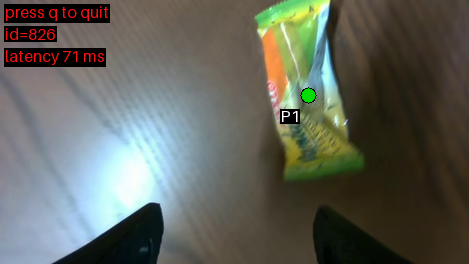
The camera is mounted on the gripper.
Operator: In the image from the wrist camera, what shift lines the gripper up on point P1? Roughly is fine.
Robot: 0.05 m right, 0.02 m up
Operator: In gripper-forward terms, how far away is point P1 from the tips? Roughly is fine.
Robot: approx. 0.09 m
